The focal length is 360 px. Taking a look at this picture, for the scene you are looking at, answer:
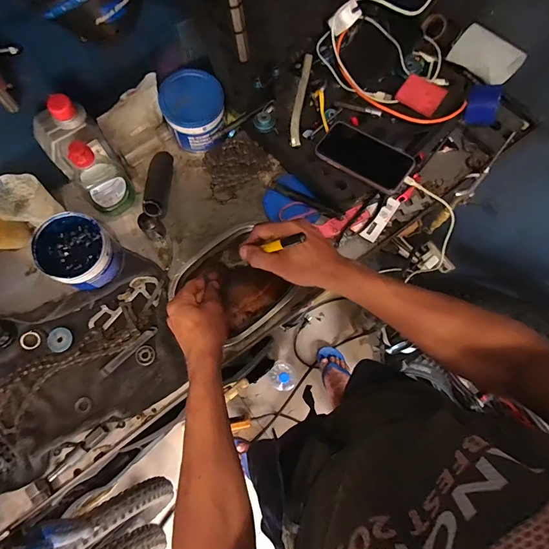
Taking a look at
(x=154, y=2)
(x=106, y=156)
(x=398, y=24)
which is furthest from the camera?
(x=398, y=24)

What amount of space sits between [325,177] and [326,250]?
0.648ft

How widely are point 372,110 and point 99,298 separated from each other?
55.5 cm

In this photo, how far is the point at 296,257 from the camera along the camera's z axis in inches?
18.19

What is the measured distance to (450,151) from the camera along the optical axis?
684 millimetres

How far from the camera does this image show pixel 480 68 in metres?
0.626

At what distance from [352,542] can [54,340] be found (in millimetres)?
500

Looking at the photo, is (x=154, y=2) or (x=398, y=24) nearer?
(x=154, y=2)

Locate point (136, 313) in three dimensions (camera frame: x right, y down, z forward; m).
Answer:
(-0.219, 0.062, 0.580)

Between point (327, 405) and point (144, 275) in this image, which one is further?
point (327, 405)

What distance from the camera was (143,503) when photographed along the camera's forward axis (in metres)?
0.885

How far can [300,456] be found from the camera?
0.547 meters

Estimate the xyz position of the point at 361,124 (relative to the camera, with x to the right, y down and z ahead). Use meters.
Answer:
(0.153, -0.264, 0.642)

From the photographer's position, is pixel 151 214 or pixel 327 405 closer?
pixel 151 214

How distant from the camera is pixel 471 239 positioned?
98.6cm

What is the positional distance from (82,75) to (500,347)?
0.622 m

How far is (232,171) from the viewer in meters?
0.657

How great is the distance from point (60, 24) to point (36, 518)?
676 millimetres

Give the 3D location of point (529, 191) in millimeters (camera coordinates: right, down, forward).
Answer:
(561, -182, 802)

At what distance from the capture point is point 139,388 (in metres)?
0.552

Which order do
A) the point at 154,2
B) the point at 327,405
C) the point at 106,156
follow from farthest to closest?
1. the point at 327,405
2. the point at 106,156
3. the point at 154,2

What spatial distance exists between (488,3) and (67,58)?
0.693 metres

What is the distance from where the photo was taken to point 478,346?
0.390 meters
